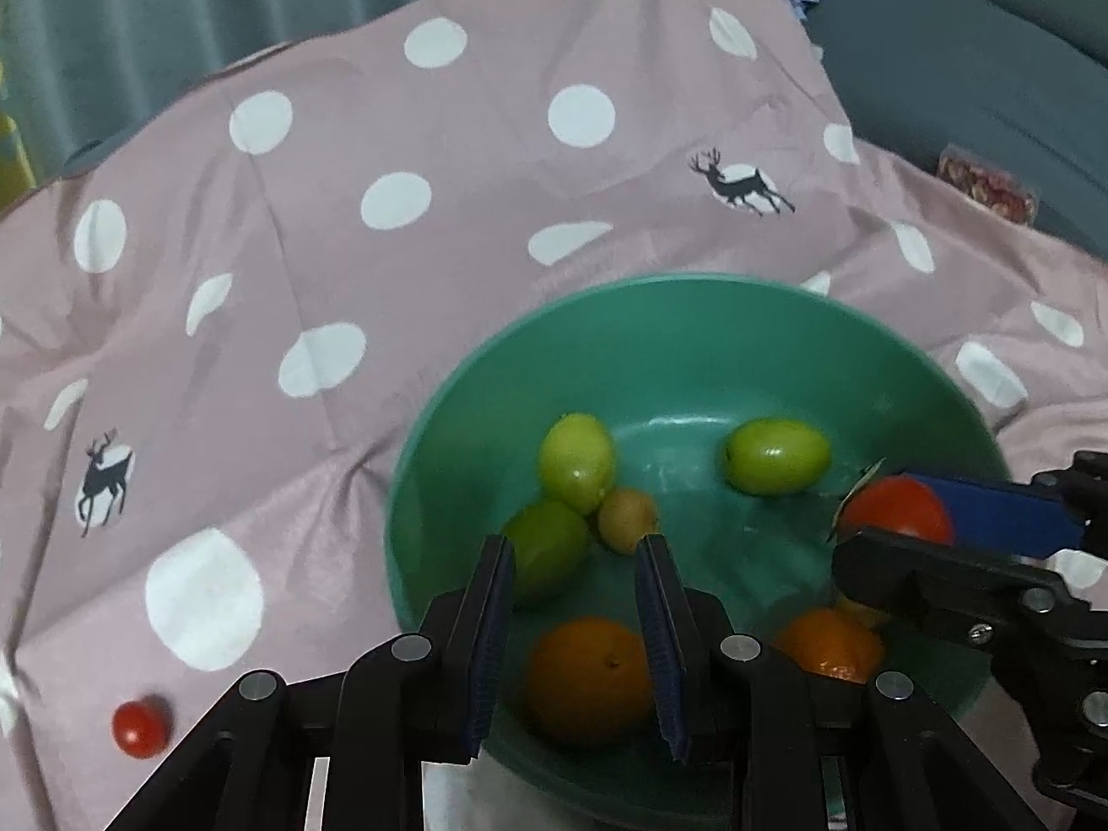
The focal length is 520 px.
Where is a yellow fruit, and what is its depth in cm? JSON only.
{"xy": [629, 515], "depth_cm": 20.3}
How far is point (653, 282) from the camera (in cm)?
21.6
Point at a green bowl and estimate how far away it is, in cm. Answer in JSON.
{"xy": [681, 358], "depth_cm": 23.6}
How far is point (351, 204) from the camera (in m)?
0.43
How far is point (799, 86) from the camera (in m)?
0.46
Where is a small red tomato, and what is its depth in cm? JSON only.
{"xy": [897, 503], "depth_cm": 10.5}
